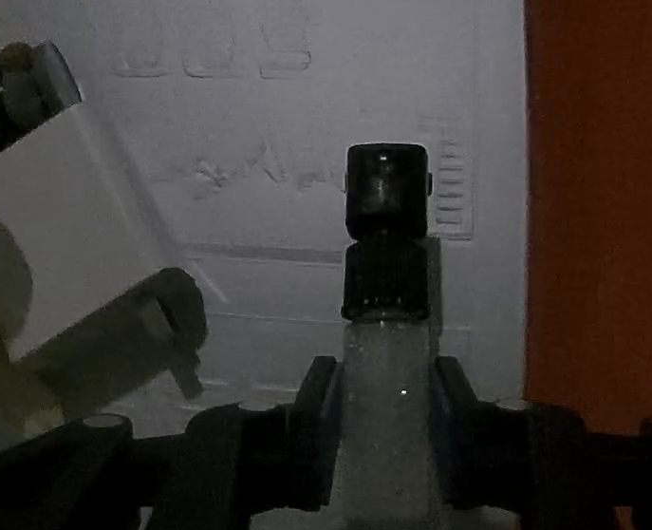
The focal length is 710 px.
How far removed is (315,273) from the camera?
0.660ft

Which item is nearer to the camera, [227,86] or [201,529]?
[201,529]

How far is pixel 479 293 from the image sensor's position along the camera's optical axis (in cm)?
19.7

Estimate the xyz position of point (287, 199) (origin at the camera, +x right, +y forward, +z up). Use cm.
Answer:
(-1.1, 20.6, 1.9)

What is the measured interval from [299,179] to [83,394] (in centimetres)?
9.0

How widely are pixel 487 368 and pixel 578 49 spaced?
0.402 ft

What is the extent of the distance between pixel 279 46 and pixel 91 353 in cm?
11.0

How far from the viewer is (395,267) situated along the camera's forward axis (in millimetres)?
140

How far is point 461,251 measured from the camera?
0.200 m

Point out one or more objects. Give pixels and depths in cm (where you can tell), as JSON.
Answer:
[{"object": "white charger", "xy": [84, 233], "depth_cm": 17.9}, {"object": "small clear spray bottle", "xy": [388, 328]}]

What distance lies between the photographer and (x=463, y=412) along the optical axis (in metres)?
0.104

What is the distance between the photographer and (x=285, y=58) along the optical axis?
0.216m

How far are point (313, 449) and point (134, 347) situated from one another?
0.109 metres

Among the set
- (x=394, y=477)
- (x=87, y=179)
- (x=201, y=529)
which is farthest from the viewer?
(x=87, y=179)

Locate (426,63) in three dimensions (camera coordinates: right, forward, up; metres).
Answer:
(0.031, 0.212, 0.063)

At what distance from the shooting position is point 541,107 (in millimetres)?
231

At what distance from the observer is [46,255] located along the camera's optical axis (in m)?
0.179

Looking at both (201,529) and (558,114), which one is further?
(558,114)
